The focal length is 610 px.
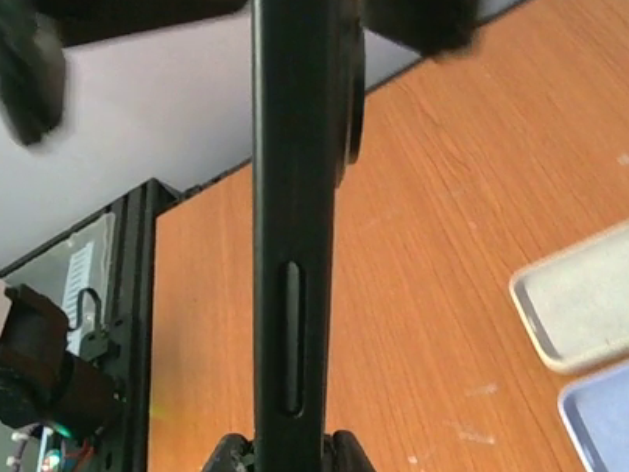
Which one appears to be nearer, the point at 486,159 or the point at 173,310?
the point at 486,159

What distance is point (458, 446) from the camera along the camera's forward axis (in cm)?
36.5

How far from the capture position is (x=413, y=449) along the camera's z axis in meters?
0.38

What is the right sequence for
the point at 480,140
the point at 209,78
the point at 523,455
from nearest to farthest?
1. the point at 523,455
2. the point at 480,140
3. the point at 209,78

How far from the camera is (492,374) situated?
0.38 m

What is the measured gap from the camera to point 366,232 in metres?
0.51

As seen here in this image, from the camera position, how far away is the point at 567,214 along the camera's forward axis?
0.42m

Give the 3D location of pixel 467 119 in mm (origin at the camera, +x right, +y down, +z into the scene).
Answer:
(128, -98, 524)

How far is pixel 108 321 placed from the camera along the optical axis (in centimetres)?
60.8

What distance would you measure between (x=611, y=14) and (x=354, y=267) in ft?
0.96

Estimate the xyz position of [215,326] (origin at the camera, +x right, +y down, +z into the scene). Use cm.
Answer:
(-8.7, 8.0, 53.2)

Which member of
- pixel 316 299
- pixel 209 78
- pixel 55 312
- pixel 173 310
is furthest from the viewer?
pixel 209 78

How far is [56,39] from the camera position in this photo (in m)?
0.14

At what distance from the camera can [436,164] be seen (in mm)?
512

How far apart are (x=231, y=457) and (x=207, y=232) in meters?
0.55

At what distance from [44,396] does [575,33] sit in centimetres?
51.6

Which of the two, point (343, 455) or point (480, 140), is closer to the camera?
point (343, 455)

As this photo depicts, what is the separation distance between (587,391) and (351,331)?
0.550 feet

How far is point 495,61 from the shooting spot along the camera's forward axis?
0.55 meters

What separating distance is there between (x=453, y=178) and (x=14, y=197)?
21.53 inches

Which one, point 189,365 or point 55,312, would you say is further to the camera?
point 189,365

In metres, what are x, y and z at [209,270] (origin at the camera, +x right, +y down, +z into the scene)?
(-0.102, 0.033, 0.583)

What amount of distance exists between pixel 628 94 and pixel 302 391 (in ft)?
1.53
